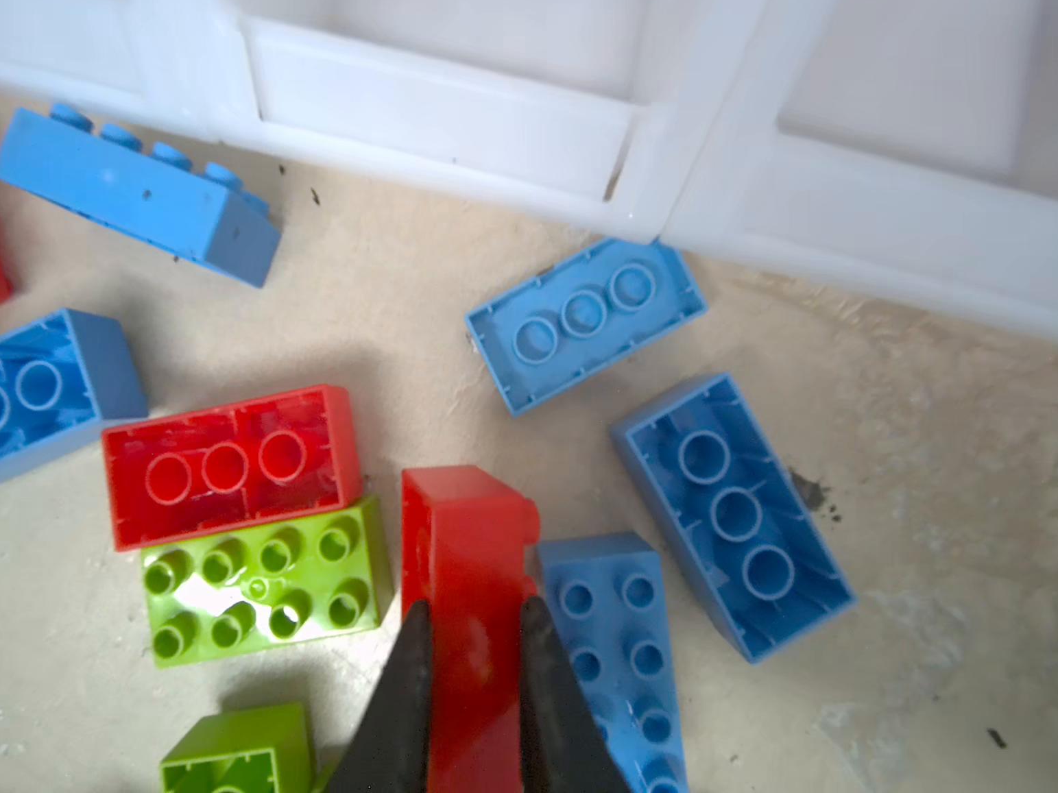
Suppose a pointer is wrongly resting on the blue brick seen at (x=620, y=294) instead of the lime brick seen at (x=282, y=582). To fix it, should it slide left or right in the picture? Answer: left
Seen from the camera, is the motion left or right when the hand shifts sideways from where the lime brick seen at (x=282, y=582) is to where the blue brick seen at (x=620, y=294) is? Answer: right
